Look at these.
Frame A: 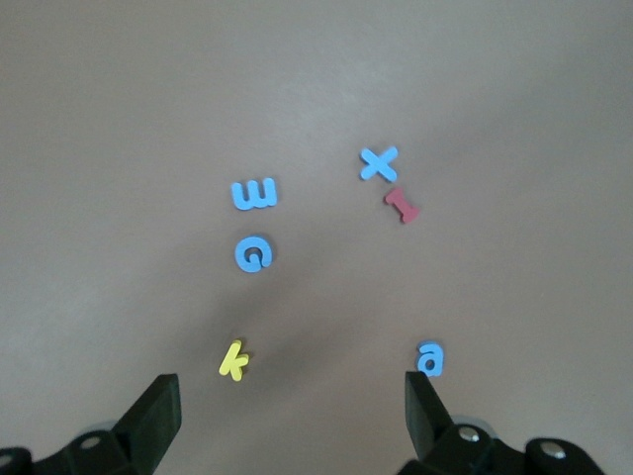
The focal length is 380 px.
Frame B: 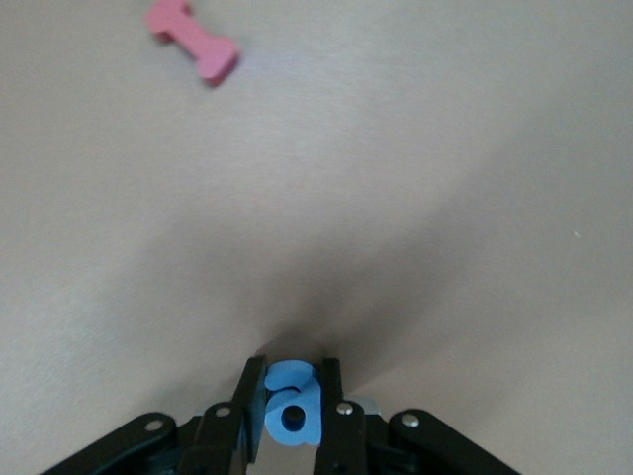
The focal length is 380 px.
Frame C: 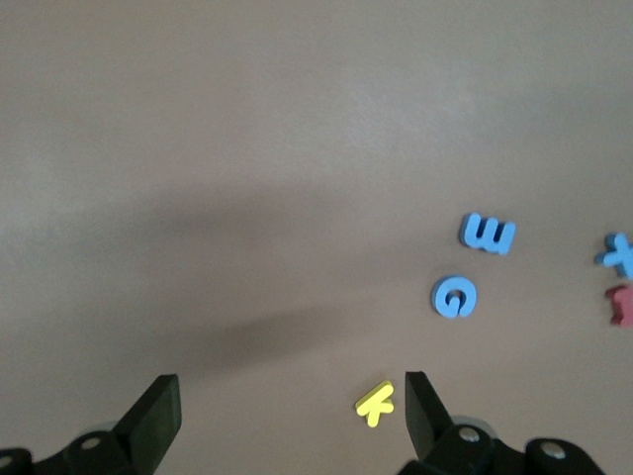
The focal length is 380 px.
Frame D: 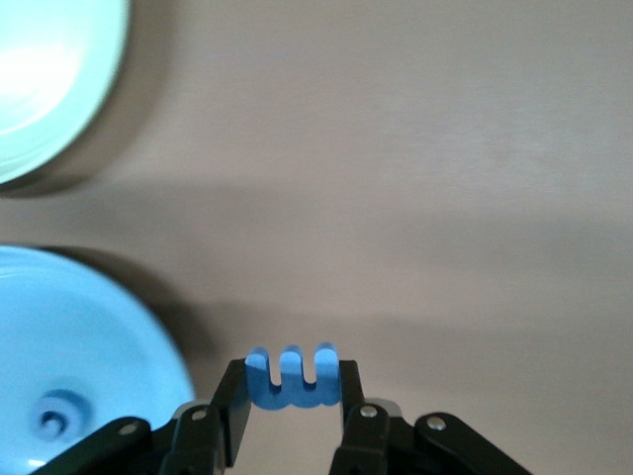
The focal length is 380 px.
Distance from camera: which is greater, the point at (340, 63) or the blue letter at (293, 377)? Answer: The point at (340, 63) lies farther out.
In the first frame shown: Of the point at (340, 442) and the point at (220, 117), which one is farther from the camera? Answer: I'd go with the point at (340, 442).
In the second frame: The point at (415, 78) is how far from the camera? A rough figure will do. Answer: I'd estimate 0.15 m.
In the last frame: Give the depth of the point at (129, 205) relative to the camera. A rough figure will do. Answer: 0.22 m.
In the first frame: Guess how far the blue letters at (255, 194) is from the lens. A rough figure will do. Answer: About 0.33 m.
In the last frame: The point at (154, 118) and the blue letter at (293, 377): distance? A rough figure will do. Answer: I get 0.16 m.
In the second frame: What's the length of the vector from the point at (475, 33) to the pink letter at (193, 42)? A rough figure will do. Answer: That's roughly 0.10 m.
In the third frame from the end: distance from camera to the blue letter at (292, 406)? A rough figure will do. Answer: About 0.14 m from the camera.
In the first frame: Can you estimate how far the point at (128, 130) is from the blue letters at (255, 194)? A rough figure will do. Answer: I'd say 0.12 m.
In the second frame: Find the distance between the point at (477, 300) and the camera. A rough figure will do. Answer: Roughly 0.16 m from the viewpoint.
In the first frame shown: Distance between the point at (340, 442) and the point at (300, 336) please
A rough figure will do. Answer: Close to 0.12 m.
